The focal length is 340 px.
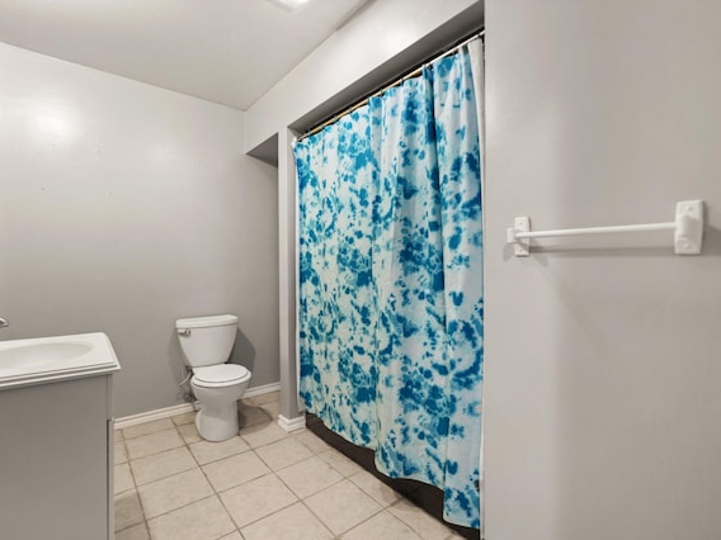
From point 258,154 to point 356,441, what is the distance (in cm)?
236

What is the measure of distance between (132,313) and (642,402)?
285cm

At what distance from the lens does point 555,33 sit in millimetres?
990

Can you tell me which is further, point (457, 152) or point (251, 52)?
point (251, 52)

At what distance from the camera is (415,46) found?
1.45 metres

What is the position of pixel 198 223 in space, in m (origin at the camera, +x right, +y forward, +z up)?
(-1.27, 2.70, 0.36)

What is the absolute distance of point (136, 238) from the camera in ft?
8.09

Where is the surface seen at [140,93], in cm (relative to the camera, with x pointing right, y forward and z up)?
(-157, 247, 127)

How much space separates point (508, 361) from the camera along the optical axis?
112 centimetres

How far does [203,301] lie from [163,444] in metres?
1.02

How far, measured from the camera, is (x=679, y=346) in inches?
31.4

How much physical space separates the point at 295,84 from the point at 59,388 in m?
2.03

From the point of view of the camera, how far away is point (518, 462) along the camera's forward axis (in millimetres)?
1095

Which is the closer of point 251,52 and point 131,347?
point 251,52

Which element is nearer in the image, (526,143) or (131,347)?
(526,143)

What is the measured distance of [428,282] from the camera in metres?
1.48

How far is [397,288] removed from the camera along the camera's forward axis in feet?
5.15

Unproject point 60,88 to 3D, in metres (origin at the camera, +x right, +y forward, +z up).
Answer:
(-1.91, 2.21, 1.16)

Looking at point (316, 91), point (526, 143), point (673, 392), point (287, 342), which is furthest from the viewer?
point (287, 342)

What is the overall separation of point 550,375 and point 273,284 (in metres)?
2.49

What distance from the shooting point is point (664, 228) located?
2.56 feet

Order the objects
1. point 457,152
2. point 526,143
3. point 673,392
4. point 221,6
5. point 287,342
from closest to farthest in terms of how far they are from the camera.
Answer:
point 673,392 → point 526,143 → point 457,152 → point 221,6 → point 287,342

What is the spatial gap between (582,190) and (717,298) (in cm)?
40
